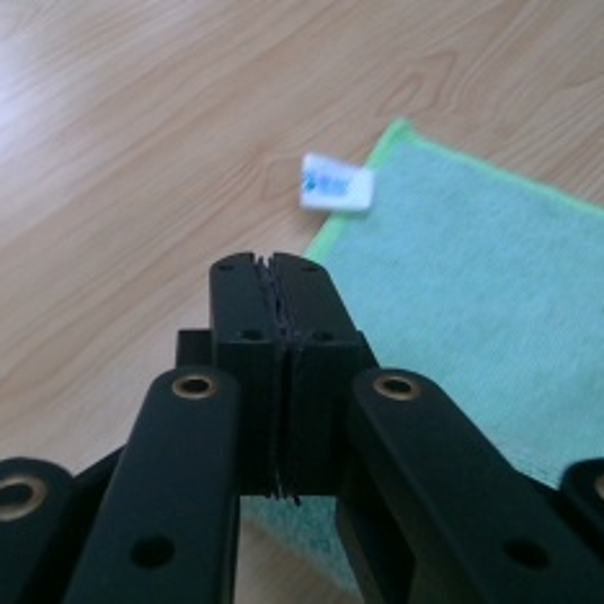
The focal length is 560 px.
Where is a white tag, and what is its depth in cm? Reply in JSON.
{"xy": [339, 184], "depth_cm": 21.9}
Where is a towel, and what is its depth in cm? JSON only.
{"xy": [582, 318], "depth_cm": 19.1}
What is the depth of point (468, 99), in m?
0.25
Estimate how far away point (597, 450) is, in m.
0.17
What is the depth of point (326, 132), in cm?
23.6
